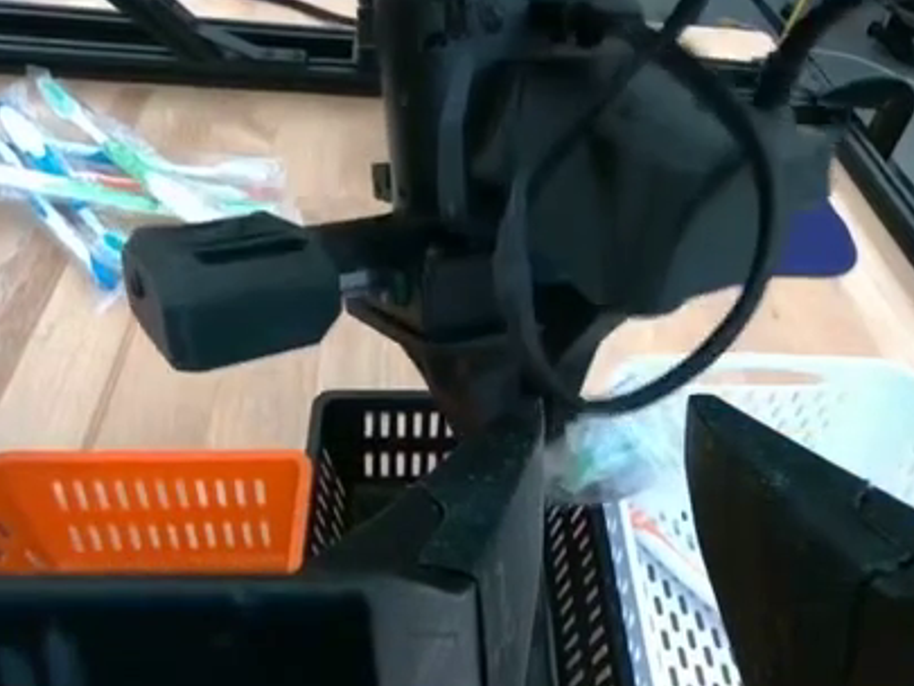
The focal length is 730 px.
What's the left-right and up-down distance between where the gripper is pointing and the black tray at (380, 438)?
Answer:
Left by 7.9 cm, then down by 10.8 cm.
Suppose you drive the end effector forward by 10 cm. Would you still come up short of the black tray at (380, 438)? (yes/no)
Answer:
Yes.
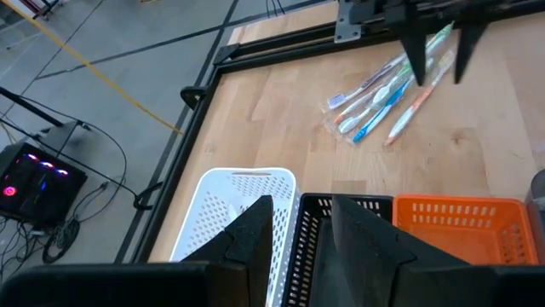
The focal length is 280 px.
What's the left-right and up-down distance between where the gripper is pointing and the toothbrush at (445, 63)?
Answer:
Right by 25.6 cm, then up by 4.6 cm.
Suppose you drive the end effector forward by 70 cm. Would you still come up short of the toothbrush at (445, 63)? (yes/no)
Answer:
No.
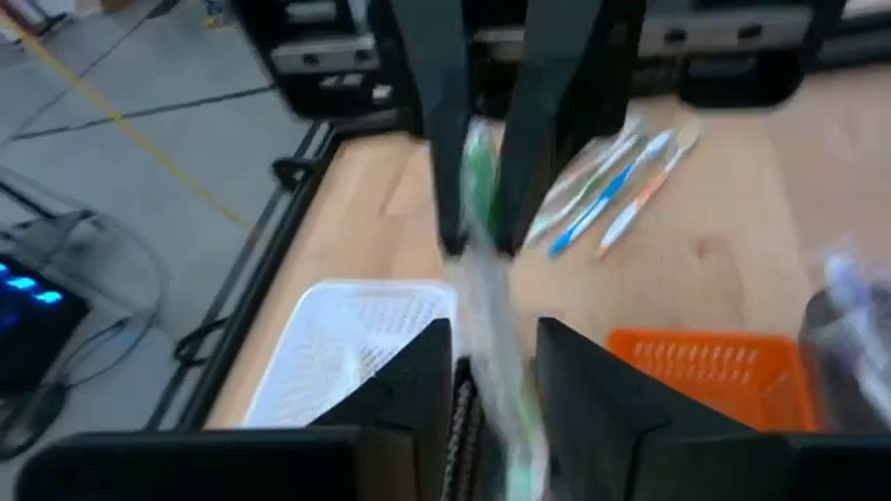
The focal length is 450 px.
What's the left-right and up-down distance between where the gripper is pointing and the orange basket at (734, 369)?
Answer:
Right by 18.6 cm, then down by 12.4 cm.
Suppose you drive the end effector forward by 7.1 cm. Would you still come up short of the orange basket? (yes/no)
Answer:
Yes.
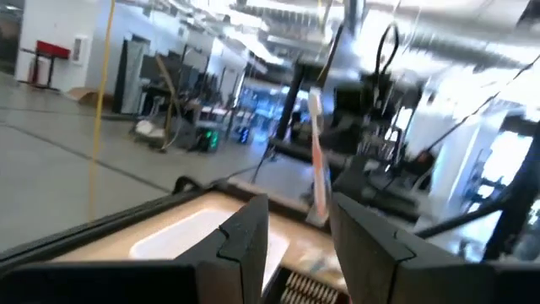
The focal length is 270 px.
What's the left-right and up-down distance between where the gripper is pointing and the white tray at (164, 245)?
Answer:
Left by 15.4 cm, then down by 17.9 cm.
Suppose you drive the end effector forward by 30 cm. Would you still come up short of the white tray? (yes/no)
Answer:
No.
